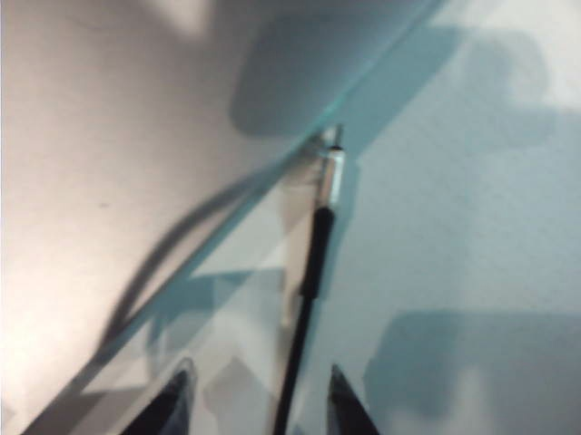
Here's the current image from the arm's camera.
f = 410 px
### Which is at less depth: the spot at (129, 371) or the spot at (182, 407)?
The spot at (182, 407)

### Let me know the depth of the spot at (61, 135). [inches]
Approximately 3.8 inches

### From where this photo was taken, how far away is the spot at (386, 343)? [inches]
Approximately 5.0 inches

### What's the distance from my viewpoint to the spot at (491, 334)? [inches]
Approximately 5.3 inches

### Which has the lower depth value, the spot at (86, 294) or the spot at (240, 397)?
The spot at (86, 294)

